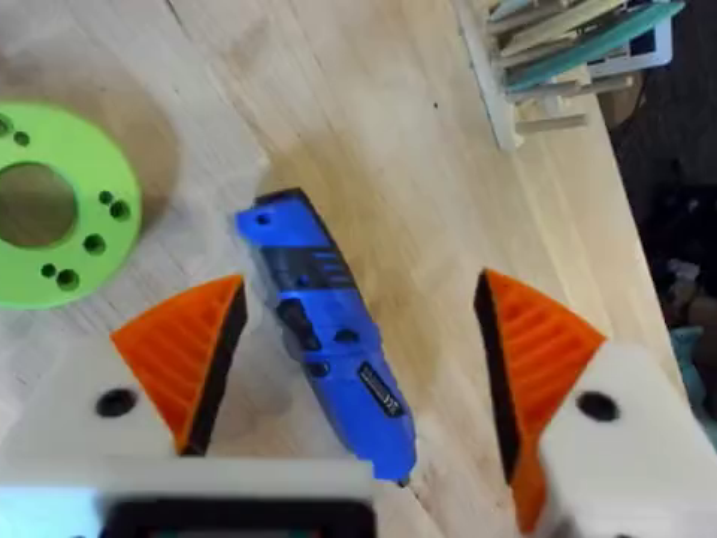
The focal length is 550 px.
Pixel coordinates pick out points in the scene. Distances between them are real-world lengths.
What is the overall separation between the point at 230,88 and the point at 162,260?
0.333 ft

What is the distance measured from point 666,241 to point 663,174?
1.012 feet

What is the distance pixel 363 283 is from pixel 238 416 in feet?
0.386

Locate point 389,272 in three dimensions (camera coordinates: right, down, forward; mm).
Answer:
(21, 3, 382)

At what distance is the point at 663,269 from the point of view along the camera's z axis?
96.94 inches

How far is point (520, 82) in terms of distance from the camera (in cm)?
39.0

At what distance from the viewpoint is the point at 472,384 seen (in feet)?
1.482

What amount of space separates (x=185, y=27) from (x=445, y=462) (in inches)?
14.19

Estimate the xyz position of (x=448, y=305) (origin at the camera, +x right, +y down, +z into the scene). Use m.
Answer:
(0.069, 0.028, 0.424)

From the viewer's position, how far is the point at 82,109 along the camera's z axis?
0.254 meters

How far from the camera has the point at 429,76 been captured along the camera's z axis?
387mm

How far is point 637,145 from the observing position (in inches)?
91.92

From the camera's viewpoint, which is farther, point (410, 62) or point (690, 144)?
point (690, 144)

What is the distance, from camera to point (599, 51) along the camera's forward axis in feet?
1.139

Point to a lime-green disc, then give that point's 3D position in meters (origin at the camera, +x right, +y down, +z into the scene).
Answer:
(20, 202), at (-0.151, -0.030, 0.239)

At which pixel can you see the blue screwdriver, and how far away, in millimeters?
[329, 351], 286 millimeters

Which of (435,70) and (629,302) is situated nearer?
(435,70)

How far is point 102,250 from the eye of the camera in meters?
0.248

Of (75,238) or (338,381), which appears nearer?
(75,238)
